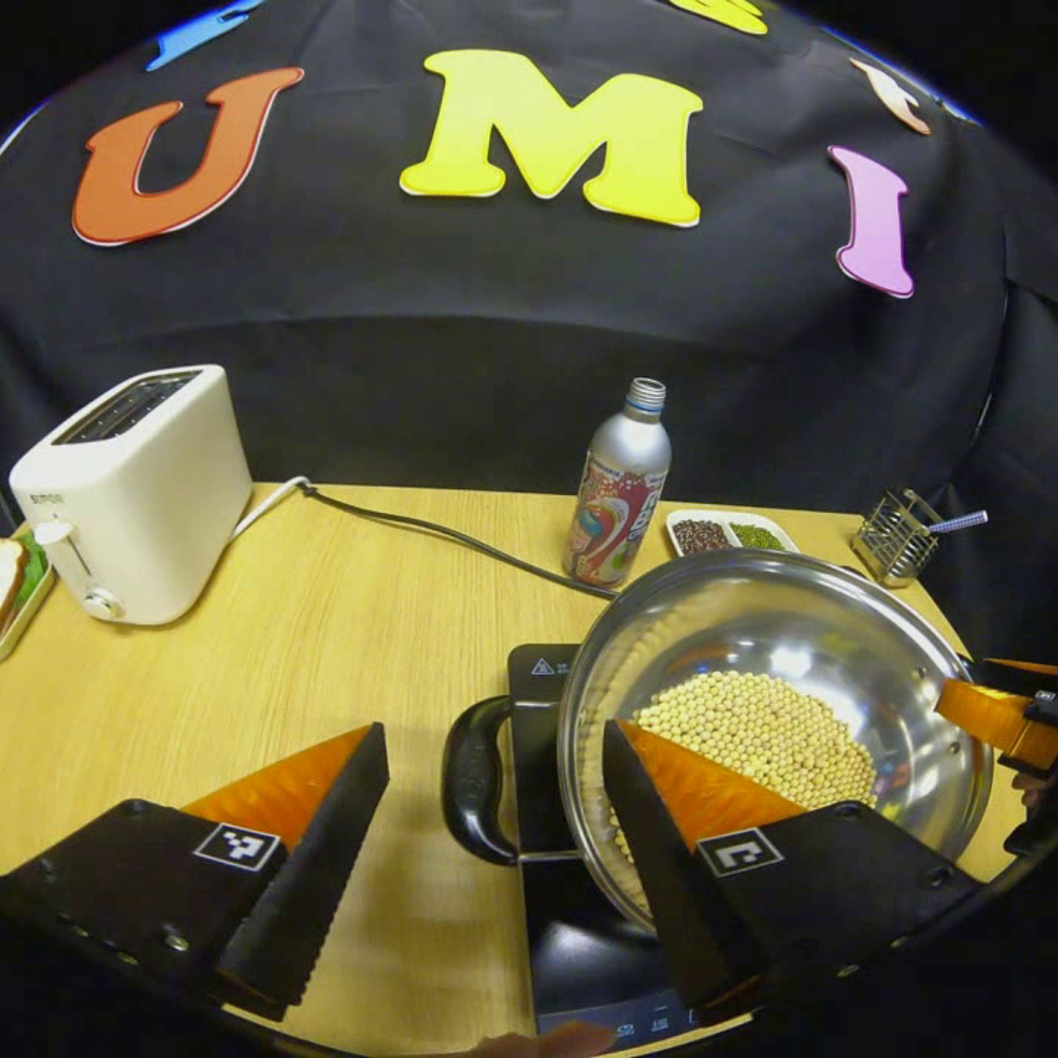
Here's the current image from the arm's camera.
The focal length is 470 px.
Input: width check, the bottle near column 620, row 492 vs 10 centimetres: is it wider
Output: no
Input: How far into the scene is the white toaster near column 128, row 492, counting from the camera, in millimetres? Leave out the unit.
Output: 227
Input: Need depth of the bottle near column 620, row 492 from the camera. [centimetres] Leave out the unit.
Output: 33.1
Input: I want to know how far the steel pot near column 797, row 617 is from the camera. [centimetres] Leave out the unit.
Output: 25.0
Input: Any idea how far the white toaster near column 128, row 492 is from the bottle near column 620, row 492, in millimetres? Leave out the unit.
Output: 343
